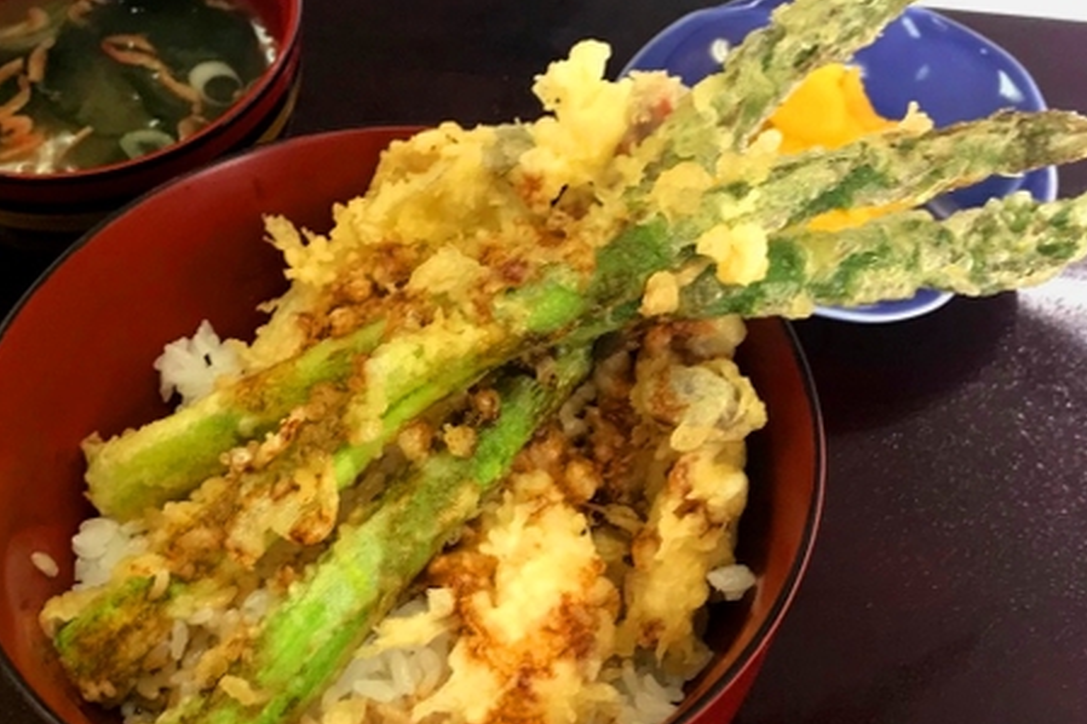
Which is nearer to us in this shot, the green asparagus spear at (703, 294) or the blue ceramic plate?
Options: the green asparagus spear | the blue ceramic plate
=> the green asparagus spear
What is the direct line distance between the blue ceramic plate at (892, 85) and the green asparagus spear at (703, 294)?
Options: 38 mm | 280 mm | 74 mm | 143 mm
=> 143 mm
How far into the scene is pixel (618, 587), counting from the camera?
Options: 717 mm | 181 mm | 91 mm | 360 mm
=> 360 mm
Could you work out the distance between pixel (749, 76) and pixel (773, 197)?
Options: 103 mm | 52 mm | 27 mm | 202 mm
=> 27 mm
